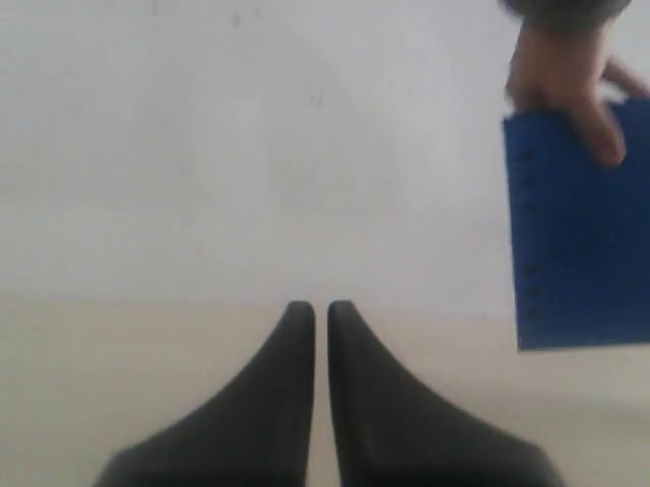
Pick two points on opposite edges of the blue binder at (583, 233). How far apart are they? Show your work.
Actual size ≈ 14.3 cm
Edges: (578, 139), (590, 345)
Apparent size = √((590 - 578)² + (345 - 139)²) = 206 px
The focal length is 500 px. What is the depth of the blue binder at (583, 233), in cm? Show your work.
Distance = focal length · actual size / apparent size = 500 · 14.3 / 206 = 34.7 cm
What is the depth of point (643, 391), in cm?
64.0
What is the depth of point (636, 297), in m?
0.344
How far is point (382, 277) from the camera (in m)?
0.727
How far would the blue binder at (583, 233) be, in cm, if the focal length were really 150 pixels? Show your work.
Distance = focal length · actual size / apparent size = 150 · 14.3 / 206 = 10.4 cm
